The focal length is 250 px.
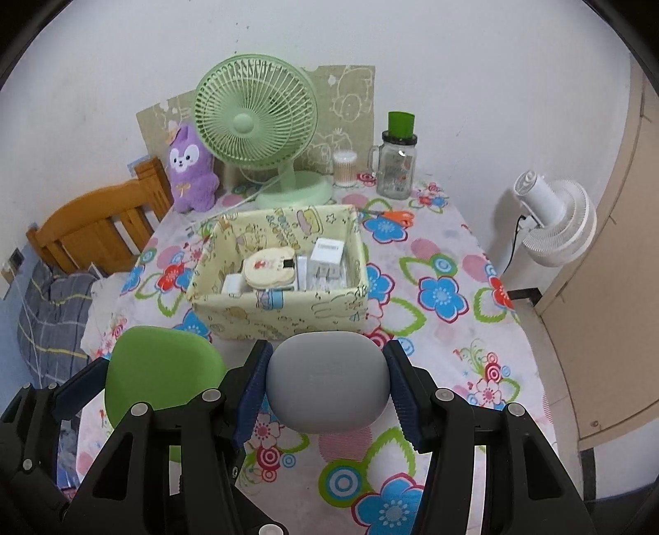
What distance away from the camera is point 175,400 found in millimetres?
104

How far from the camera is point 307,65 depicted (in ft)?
1.31

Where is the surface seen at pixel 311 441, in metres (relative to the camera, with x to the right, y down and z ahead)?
(-0.018, 0.172, 0.235)

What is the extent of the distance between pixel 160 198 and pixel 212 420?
2.345 ft

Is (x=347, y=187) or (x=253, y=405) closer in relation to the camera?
(x=253, y=405)

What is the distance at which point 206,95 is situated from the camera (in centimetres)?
27.9

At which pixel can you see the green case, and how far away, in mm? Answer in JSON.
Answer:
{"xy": [161, 366], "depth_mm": 108}

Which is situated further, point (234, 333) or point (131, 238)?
point (131, 238)

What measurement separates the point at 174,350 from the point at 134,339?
0.03 meters

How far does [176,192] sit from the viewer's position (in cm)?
49.9

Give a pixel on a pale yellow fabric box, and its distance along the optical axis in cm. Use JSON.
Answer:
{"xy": [280, 305], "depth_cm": 24.6}

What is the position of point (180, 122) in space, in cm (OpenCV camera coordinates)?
(-36.3, -39.3, 45.5)

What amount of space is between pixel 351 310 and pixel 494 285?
0.27 meters

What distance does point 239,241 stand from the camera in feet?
1.23

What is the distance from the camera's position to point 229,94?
0.28 meters

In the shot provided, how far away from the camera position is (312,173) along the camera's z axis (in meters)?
0.57

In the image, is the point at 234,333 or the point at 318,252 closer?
the point at 234,333

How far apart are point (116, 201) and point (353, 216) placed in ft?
2.40

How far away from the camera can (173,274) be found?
1.350ft

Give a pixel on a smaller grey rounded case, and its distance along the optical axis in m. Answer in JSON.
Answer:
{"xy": [328, 381], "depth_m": 0.098}
